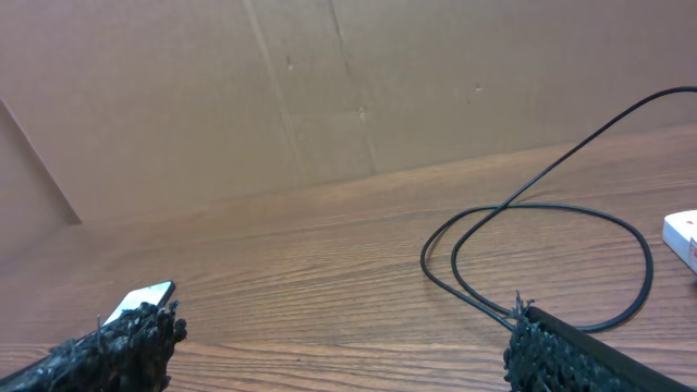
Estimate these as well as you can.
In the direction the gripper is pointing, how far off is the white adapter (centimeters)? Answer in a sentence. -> Ignoring sideways offset, the white adapter is ahead of the fingertips along the gripper's axis by 19.2 cm.
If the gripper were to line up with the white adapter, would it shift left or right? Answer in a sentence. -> To reach the white adapter, the hand has to go right.
